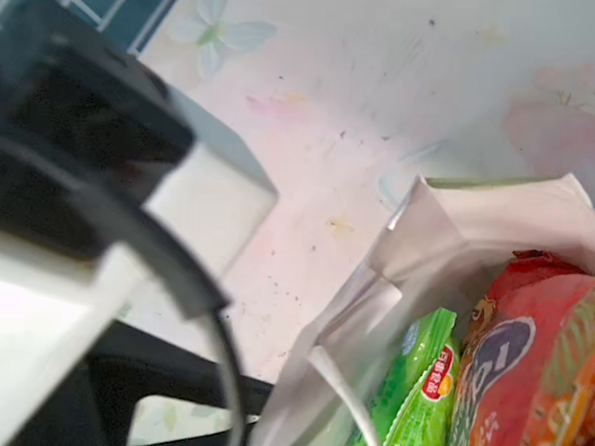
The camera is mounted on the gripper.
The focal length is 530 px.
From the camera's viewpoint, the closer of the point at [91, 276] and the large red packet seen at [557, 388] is the large red packet seen at [557, 388].
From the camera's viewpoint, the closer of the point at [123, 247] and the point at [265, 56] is the point at [123, 247].
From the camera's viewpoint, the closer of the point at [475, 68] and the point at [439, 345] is the point at [439, 345].
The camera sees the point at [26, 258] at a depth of 10.7 cm.
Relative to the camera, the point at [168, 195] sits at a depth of 11.3 cm.
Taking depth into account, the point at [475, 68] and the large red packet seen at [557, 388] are 44.4 cm apart.
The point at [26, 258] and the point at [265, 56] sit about 49.9 cm from each other.
